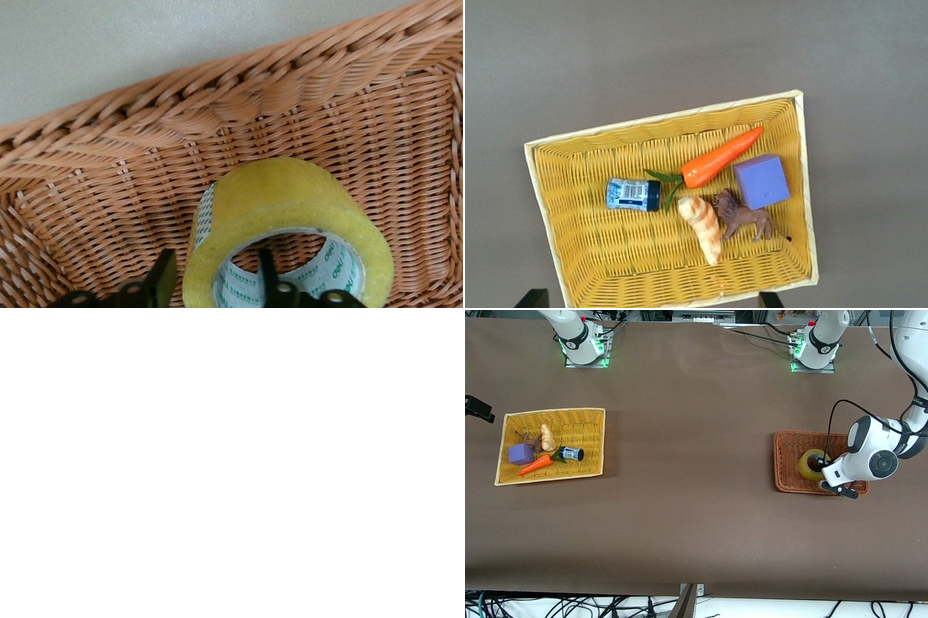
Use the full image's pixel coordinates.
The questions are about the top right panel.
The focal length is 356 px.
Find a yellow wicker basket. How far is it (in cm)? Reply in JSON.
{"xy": [568, 251], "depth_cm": 55.0}
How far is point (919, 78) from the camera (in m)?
0.543
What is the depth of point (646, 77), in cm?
54.0
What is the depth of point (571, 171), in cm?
55.8
